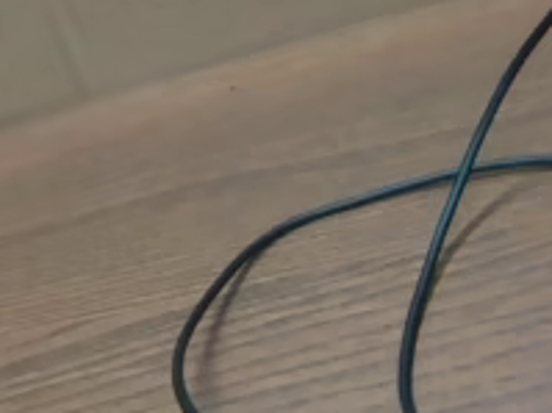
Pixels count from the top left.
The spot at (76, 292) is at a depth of 45.0 cm.
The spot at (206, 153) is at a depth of 52.9 cm.
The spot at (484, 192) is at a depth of 42.7 cm.
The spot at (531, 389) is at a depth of 33.1 cm.
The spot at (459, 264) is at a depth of 39.3 cm.
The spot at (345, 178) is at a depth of 46.8 cm.
